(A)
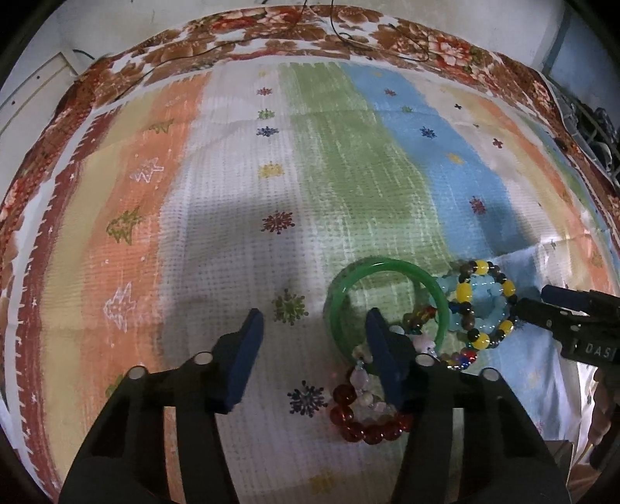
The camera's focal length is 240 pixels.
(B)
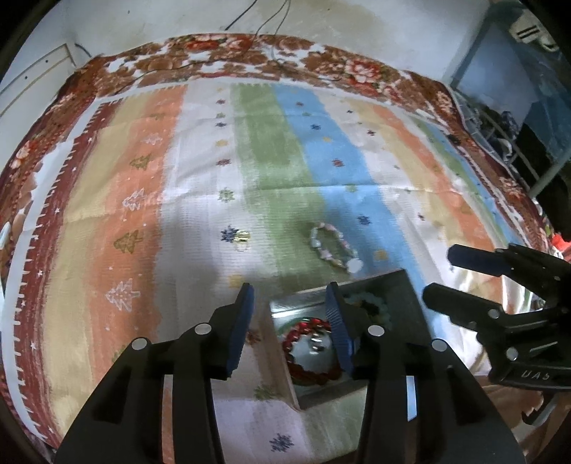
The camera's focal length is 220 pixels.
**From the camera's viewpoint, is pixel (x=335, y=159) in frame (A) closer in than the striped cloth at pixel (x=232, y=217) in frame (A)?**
nope

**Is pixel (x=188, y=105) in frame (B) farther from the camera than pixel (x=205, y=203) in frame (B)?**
yep

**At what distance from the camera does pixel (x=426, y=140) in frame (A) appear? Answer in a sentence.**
Its depth is about 231 millimeters.

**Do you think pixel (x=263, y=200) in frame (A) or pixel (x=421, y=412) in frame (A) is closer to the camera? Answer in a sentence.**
I'd say pixel (x=421, y=412) in frame (A).

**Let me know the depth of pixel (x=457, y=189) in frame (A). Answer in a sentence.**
It's 198 millimeters away.

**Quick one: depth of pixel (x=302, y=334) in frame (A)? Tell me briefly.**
About 138 millimeters.

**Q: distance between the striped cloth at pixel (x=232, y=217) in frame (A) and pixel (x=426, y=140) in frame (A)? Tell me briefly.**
Around 227 millimeters, point to point.

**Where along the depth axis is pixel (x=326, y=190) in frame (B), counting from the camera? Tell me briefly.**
Estimated at 322 millimeters.

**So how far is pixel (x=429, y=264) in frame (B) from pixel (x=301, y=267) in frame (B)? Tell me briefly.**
Looks like 207 millimeters.

